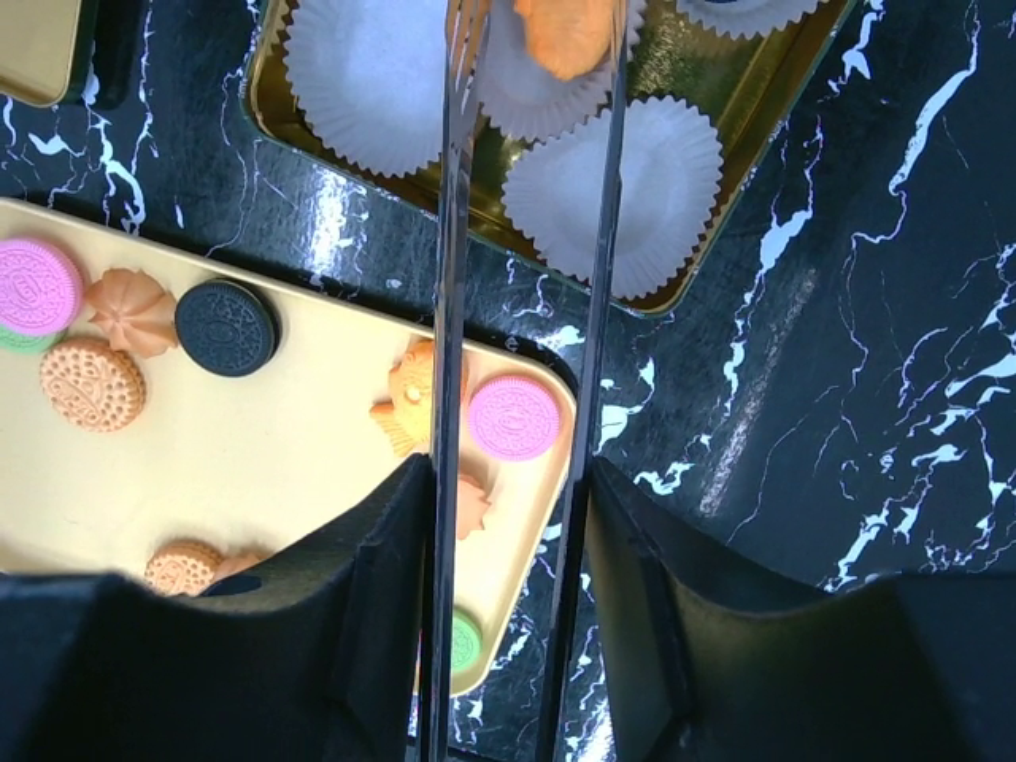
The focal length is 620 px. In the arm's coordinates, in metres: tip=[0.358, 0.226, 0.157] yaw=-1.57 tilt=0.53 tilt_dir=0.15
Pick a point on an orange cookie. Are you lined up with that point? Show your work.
Orange cookie: at (92, 384)
Spot straight below the gripper: (537, 321)
Error right in the picture ~ -0.217 m
Error up in the picture ~ -0.031 m
Picture right, in the arm's axes = (cos(yaw), sin(yaw)) = (cos(-1.57), sin(-1.57)) = (0.001, -1.000)
Picture up, in the arm's axes = (-sin(yaw), cos(yaw)) = (1.000, 0.001)
Move = error right * picture right + error up * picture up = -0.217 * (0.001, -1.000) + (-0.031) * (1.000, 0.001) = (-0.031, 0.217) m
New position = tip + move = (0.358, 0.226) + (-0.031, 0.217) = (0.327, 0.443) m
Distance to move = sqrt((-0.031)**2 + 0.217**2) = 0.219 m
Lined up (within 0.02 m)? 0.219 >= 0.02, so no
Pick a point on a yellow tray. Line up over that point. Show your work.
Yellow tray: at (230, 464)
Spot straight below the gripper: (537, 321)
Error right in the picture ~ -0.161 m
Error up in the picture ~ -0.078 m
Picture right, in the arm's axes = (cos(yaw), sin(yaw)) = (cos(-1.57), sin(-1.57)) = (0.001, -1.000)
Picture up, in the arm's axes = (-sin(yaw), cos(yaw)) = (1.000, 0.001)
Move = error right * picture right + error up * picture up = -0.161 * (0.001, -1.000) + (-0.078) * (1.000, 0.001) = (-0.078, 0.161) m
New position = tip + move = (0.358, 0.226) + (-0.078, 0.161) = (0.280, 0.387) m
Distance to move = sqrt((-0.078)**2 + 0.161**2) = 0.179 m
Lined up already (within 0.02 m)? 0.179 >= 0.02, so no
